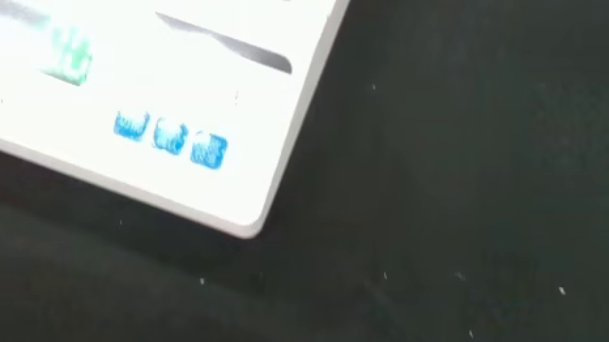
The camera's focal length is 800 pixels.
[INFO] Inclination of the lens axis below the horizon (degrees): 68
